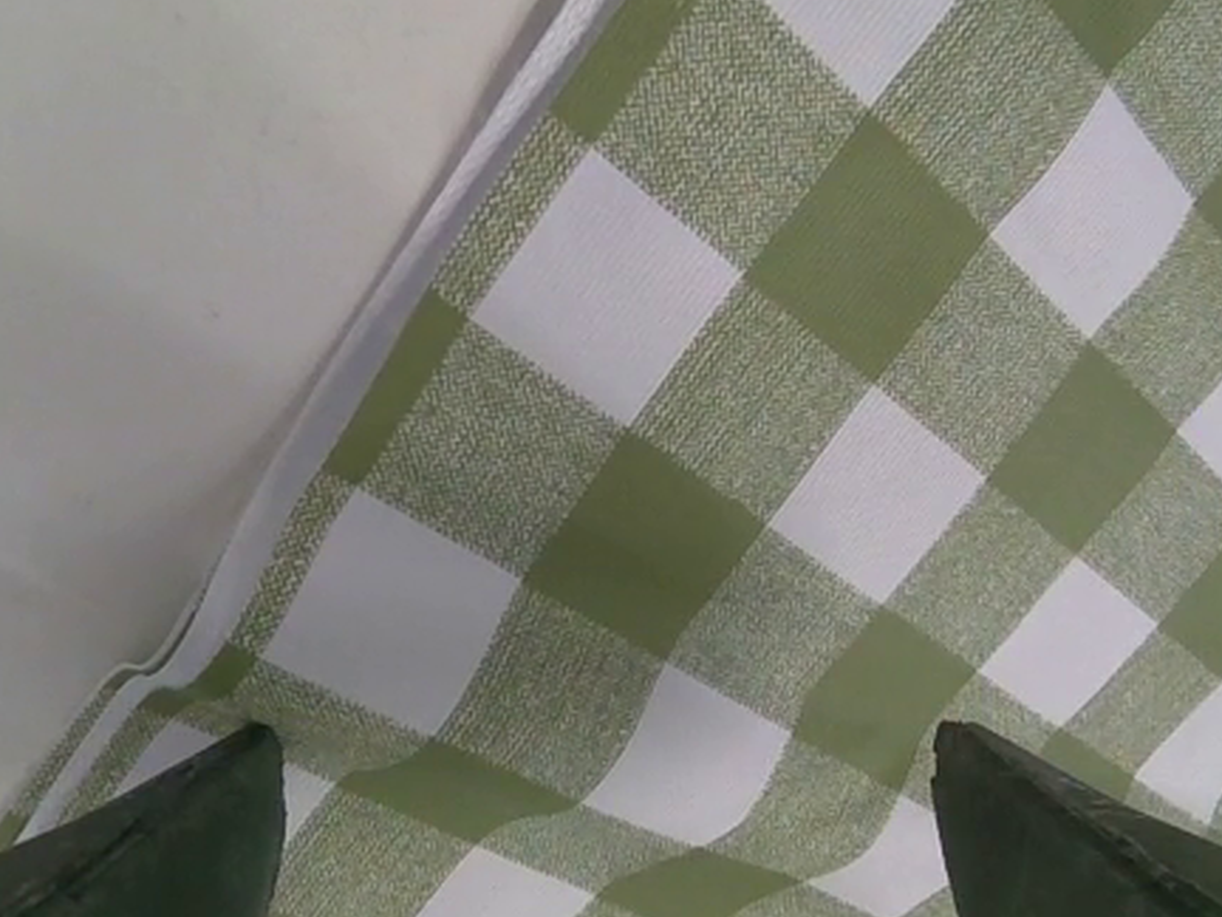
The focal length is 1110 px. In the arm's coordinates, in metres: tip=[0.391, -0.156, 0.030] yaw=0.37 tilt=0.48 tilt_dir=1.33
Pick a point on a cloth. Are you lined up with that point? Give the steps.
Cloth: pixel (968, 326)
Where the gripper would land: (579, 698)
Gap right in the image: about 0.056 m
Gap up in the image: about 0.050 m
Image right, in the arm's axes = (cos(yaw), sin(yaw)) = (cos(0.37), sin(0.37)) = (0.932, 0.362)
Image up, in the arm's axes = (-sin(yaw), cos(yaw)) = (-0.362, 0.932)
Move = gap right * image right + gap up * image up = 0.056 * (0.932, 0.362) + 0.050 * (-0.362, 0.932) = (0.034, 0.067) m
Goal = tip + move = (0.391, -0.156) + (0.034, 0.067) = (0.425, -0.089) m
Length of the move = sqrt(0.034^2 + 0.067^2) = 0.075 m
Lined up (within 0.02 m)? 0.075 >= 0.02, so no
